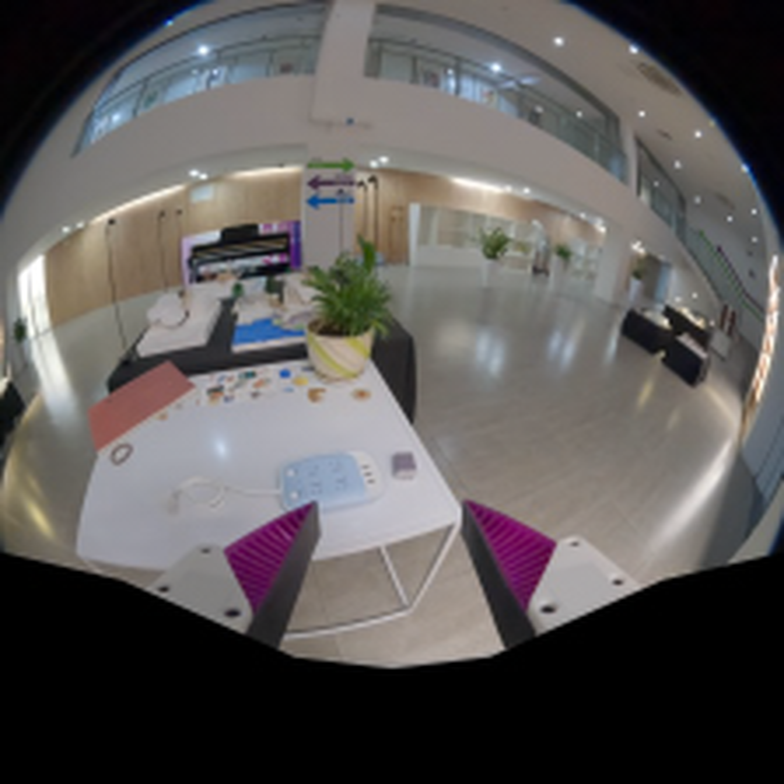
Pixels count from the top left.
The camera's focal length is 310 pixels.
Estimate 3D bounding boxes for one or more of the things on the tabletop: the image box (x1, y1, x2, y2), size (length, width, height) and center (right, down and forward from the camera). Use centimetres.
1. blue power strip: [280, 452, 382, 511], [17.9, 11.0, 3.8], [-11.3, 16.8, 52.4] cm

